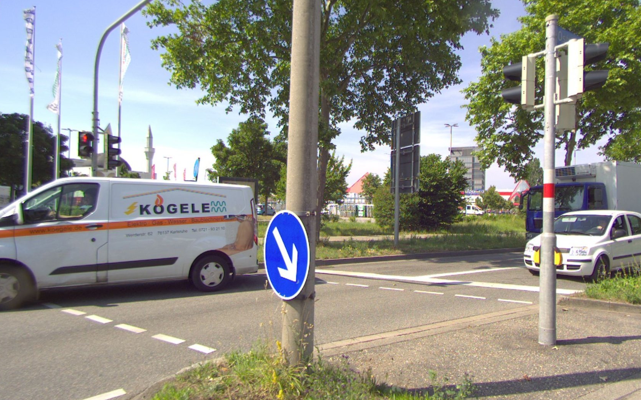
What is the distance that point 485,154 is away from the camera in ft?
69.9

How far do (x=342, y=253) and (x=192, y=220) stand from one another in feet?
17.7

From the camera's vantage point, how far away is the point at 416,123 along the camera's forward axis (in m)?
14.0

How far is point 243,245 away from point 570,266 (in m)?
6.73

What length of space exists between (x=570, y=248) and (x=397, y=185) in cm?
756

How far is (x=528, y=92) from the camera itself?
4.31 m

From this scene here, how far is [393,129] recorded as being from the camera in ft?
47.8

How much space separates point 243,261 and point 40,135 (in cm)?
3499

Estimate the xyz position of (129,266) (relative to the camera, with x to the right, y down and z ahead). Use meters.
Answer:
(-3.11, 1.05, 6.25)

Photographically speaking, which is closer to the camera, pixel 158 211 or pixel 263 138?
pixel 158 211

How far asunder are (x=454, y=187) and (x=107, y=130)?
2098cm

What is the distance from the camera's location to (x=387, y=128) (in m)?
17.7

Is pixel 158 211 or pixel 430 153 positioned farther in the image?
pixel 430 153

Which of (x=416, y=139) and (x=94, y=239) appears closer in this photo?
(x=94, y=239)

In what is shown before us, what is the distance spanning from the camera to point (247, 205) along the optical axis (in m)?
7.27

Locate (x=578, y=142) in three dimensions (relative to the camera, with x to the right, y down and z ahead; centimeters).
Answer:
(1347, -289, 1935)

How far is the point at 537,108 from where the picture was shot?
4.11 metres

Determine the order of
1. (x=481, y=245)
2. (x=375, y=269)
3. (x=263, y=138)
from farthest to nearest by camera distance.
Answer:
(x=263, y=138) → (x=481, y=245) → (x=375, y=269)

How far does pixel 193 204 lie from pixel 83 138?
400 centimetres

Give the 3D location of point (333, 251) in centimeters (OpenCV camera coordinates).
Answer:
(39, 146, 1110)

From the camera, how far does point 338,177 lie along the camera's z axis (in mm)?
20993

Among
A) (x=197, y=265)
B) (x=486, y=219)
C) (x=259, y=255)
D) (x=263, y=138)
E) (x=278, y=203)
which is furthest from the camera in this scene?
(x=486, y=219)

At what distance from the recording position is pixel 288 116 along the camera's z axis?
15.7 m
